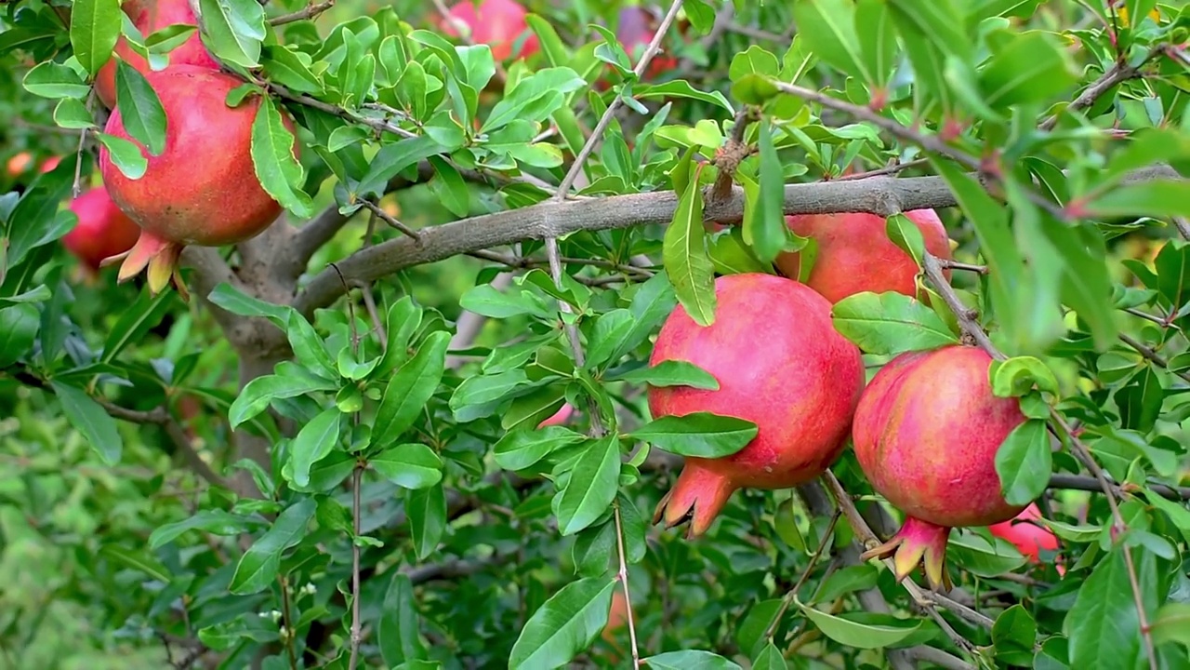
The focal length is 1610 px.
The dark green leaf located at (697,434) — how wide is it in reality?
[a] 4.0 centimetres
[b] 1.9 centimetres
-> b
How far does the narrow lanceolate leaf located at (691,257) lie from the point of view of this shot?
[a] 131.4 centimetres
[b] 67.9 centimetres
-> b
Measure the narrow lanceolate leaf located at (691,257) for me, longest side.
[a] 6.6 centimetres
[b] 14.0 centimetres
-> a
For the ripe red pomegranate located at (760,390), is its width over 20 centimetres?
[a] Yes
[b] No
-> b
Would the pomegranate calyx located at (918,552) go between two walls 5 centimetres apart?
[a] Yes
[b] No
-> a
Measure the width of the narrow lanceolate leaf located at (691,257) from the image.
-> 2.0 centimetres.
How much does the dark green leaf located at (697,434) measure along its longest side?
[a] 17.4 centimetres
[b] 11.7 centimetres
[c] 5.2 centimetres
[d] 7.8 centimetres
-> c
camera to the dark green leaf located at (697,434) distance pls
[a] 134.8 centimetres
[b] 67.7 centimetres
-> b
